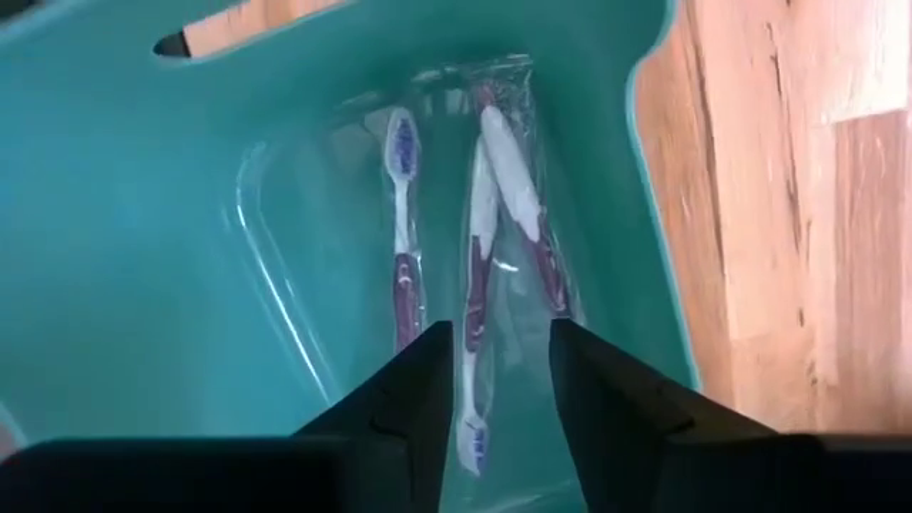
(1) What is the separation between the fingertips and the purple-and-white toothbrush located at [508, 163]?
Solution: approx. 10.4 cm
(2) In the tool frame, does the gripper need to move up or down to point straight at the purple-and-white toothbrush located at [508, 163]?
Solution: up
